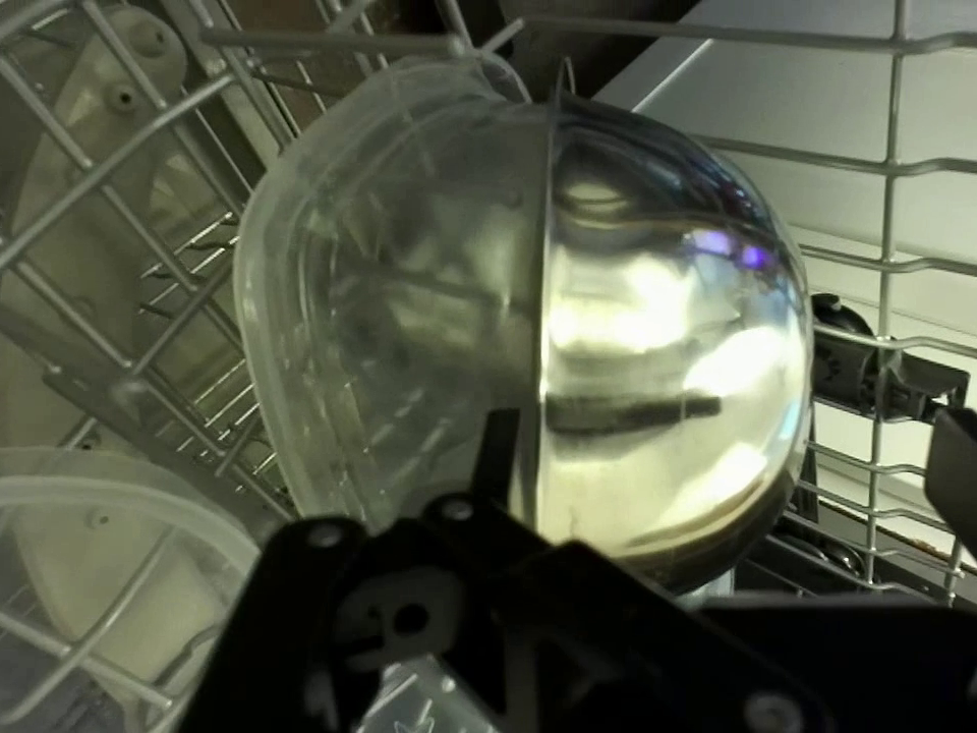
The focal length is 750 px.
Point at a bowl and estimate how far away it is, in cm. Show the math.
Pixel: (675, 337)
Opposite edges: (235, 250), (811, 372)
Size in pixels = √((811 - 235)² + (372 - 250)²) = 589 px
Actual size ≈ 15.4 cm
Distance from the camera = focal length · actual size / size in pixels = 750 · 15.4 / 589 = 19.6 cm
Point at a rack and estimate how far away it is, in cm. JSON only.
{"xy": [891, 168], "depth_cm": 24.4}
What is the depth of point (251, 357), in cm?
17.3
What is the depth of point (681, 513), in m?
0.201
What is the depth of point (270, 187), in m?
0.170
